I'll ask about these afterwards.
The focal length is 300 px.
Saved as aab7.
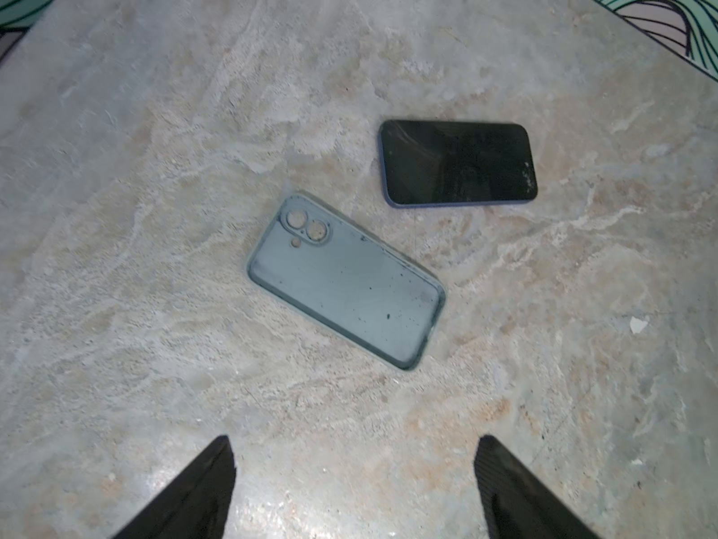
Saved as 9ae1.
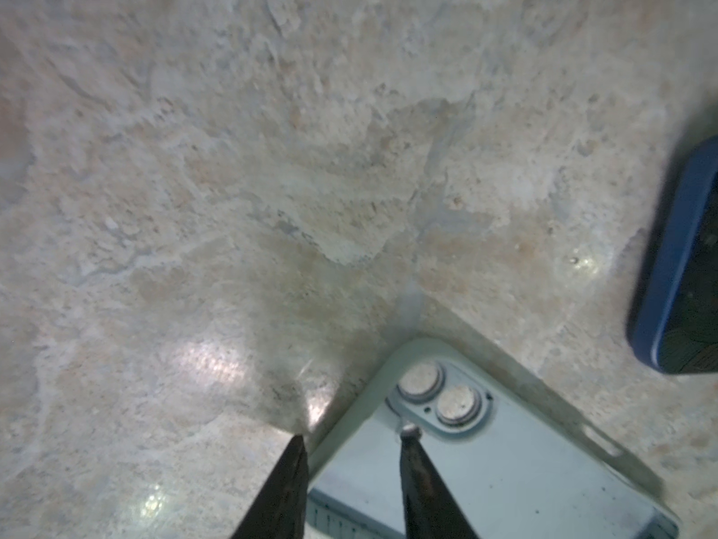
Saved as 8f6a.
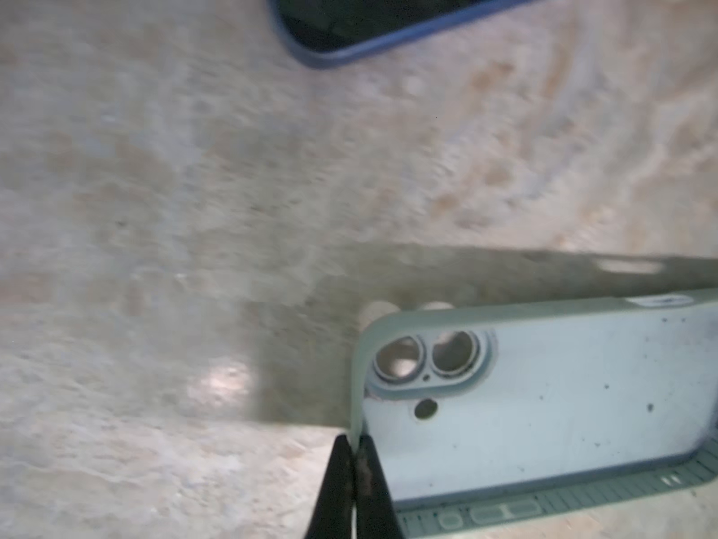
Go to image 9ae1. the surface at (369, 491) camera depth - 107 mm.
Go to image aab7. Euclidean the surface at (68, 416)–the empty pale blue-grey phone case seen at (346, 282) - 199 mm.
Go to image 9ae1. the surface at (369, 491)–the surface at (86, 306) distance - 106 mm.
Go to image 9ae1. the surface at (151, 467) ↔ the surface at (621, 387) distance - 168 mm.
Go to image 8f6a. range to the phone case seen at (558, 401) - 117 mm.
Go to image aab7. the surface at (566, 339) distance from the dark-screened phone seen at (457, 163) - 175 mm.
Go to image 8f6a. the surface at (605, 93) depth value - 91 mm.
